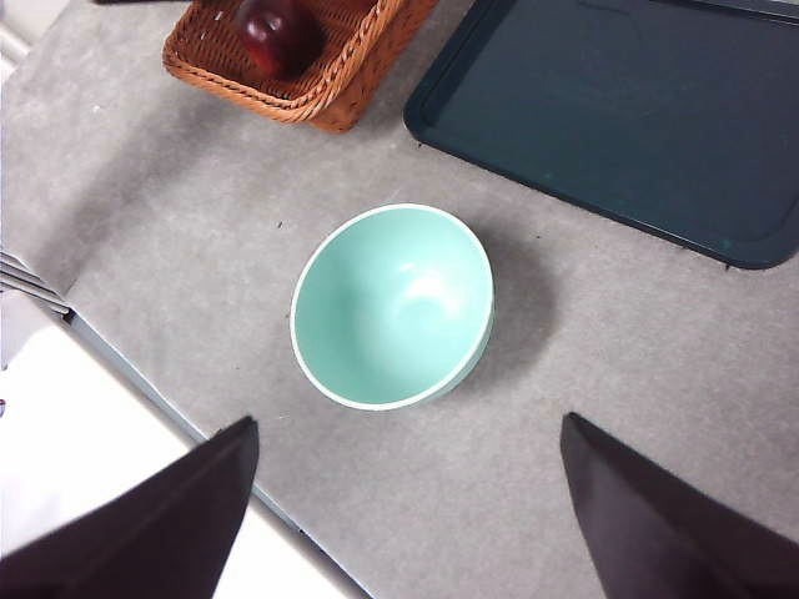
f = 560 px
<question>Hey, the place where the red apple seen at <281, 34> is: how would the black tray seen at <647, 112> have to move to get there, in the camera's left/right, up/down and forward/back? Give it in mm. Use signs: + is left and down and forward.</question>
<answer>[245, -93, 96]</answer>
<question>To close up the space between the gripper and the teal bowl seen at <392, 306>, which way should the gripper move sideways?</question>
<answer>left</answer>
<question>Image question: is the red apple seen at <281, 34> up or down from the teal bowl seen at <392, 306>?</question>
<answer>up</answer>
